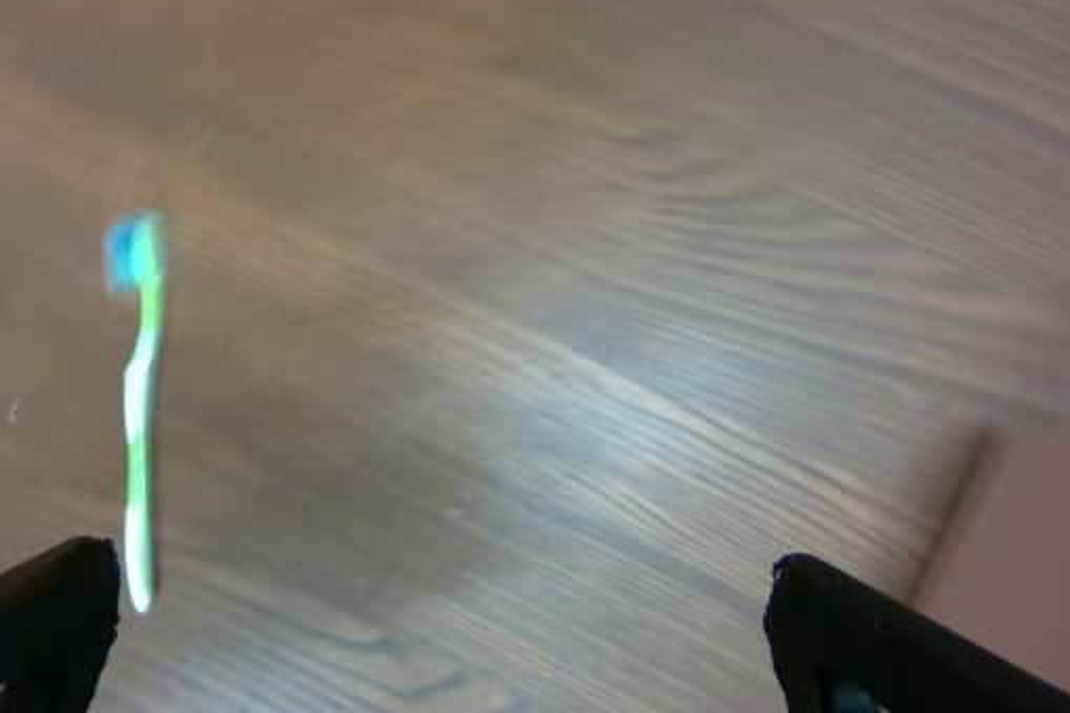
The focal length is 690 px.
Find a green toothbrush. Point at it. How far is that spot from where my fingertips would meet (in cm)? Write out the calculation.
Where the fingertips would meet: at (431, 577), depth: about 9.5 cm
Green toothbrush: at (135, 249), depth: about 34.7 cm
Forward = object depth - fingertip depth = 34.7 - 9.5 = 25.2 cm
Right of the fingertips: about -15.3 cm
Down from the fingertips: about -7.8 cm
Distance = sqrt(forward^2 + right^2 + down^2) = sqrt(25.2^2 + (-15.3)^2 + (-7.8)^2) = 30.5 cm
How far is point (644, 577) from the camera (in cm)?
32.7
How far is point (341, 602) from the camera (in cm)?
32.7
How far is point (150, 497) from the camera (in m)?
0.332
